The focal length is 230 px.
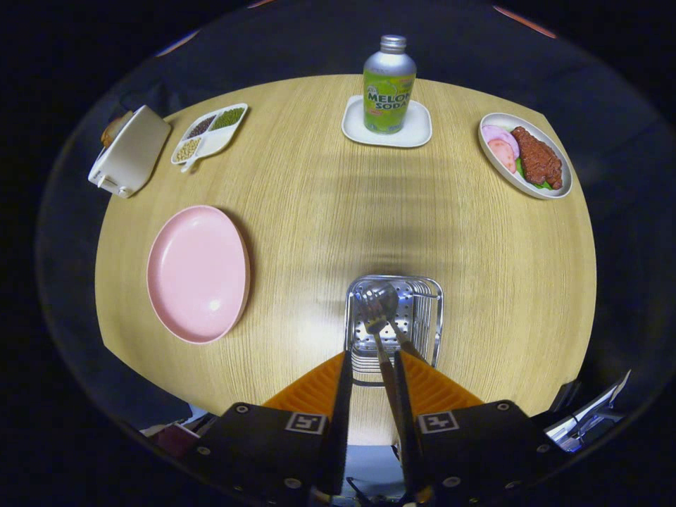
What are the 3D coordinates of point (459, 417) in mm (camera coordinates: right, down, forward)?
(40, 68, 53)

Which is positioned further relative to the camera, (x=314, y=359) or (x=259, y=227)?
(x=259, y=227)

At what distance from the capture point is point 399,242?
261 millimetres

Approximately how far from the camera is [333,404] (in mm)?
81

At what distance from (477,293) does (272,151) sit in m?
0.365

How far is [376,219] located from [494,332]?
0.726 ft

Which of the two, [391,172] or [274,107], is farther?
[274,107]

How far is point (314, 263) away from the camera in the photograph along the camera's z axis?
269mm

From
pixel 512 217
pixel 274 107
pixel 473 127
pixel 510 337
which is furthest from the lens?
pixel 274 107

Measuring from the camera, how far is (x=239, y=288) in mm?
268

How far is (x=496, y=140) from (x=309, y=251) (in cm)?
33.1

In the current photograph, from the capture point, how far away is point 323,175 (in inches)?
11.50

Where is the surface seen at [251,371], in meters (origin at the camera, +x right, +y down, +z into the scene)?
(-0.124, 0.177, 0.258)

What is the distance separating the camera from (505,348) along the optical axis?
213 mm

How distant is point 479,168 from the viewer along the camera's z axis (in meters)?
0.267

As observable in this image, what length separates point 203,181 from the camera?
0.319m

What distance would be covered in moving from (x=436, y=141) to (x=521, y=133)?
15.9 cm

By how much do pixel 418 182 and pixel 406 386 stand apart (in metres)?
0.268

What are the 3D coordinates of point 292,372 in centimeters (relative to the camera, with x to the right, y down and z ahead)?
(-6.3, 16.9, 25.0)

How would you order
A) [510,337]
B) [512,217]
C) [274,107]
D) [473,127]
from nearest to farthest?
[510,337] < [512,217] < [473,127] < [274,107]

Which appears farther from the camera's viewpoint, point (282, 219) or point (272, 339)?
point (282, 219)

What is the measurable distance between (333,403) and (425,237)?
0.228 meters

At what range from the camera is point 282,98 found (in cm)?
34.2
